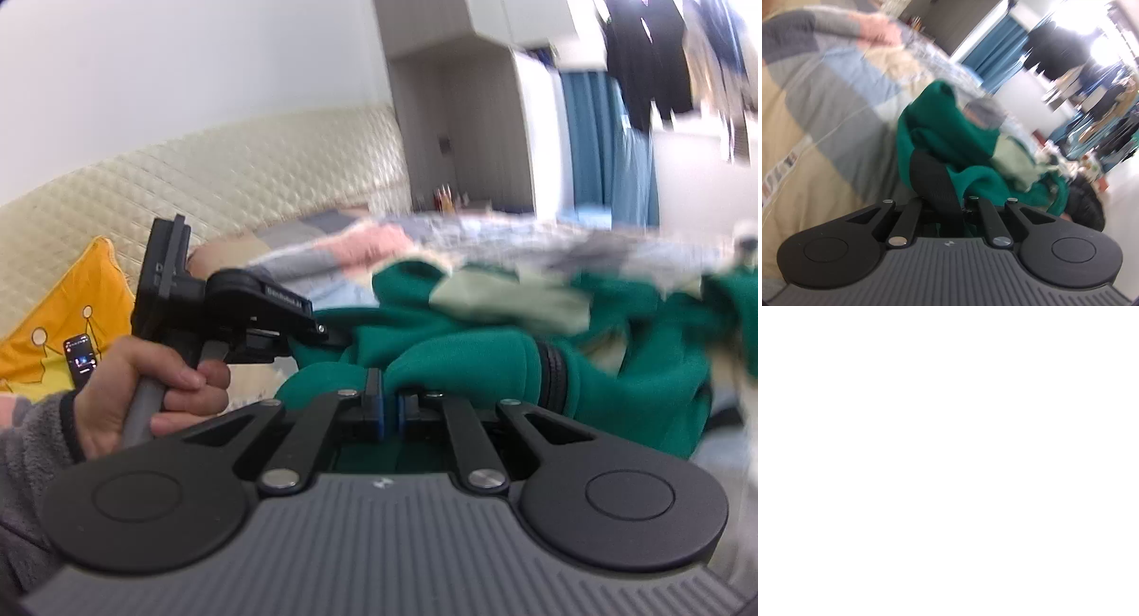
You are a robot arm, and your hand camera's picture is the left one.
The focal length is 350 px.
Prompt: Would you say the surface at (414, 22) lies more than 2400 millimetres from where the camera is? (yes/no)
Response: No.

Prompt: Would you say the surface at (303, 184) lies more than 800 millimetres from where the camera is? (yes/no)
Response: Yes.

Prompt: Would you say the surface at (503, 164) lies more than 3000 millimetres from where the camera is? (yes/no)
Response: No.

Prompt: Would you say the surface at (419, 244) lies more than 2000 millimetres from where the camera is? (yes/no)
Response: No.

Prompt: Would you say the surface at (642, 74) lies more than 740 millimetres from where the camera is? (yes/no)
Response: Yes.

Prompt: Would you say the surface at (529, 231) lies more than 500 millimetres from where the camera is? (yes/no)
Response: Yes.

